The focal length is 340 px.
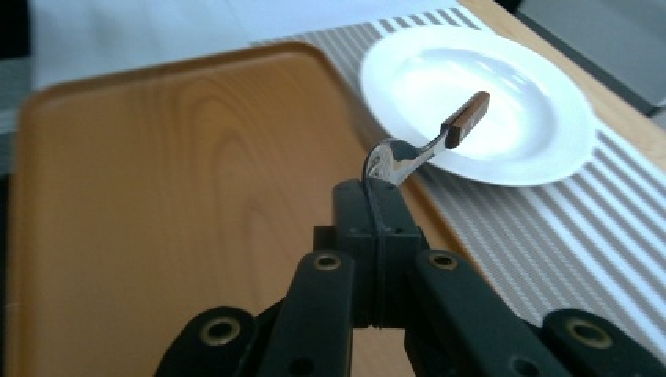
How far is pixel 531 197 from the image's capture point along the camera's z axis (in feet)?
0.935

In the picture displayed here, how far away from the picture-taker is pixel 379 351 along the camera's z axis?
0.661 feet

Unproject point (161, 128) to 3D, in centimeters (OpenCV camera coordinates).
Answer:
(-14.2, -5.0, 28.3)

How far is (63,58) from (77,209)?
179 millimetres

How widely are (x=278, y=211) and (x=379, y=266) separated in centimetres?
17.7

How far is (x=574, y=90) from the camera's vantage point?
325mm

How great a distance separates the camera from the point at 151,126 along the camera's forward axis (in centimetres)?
28.2

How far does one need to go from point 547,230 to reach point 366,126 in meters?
0.169

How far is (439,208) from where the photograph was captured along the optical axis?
267 mm

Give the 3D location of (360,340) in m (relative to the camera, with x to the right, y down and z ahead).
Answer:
(0.017, 0.091, 0.204)

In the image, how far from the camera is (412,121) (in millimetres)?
300

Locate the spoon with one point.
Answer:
(424, 150)

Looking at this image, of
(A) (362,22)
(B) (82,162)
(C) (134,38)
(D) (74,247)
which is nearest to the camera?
(D) (74,247)

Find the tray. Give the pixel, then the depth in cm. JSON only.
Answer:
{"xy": [179, 157], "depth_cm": 26.8}

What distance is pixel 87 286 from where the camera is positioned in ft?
0.678

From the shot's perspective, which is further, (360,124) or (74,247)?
(360,124)

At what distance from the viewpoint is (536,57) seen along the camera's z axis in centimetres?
34.8

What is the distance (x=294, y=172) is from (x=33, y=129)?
20.7 centimetres

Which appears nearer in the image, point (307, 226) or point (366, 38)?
point (307, 226)

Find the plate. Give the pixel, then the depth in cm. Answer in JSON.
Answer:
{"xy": [536, 118], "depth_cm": 31.9}
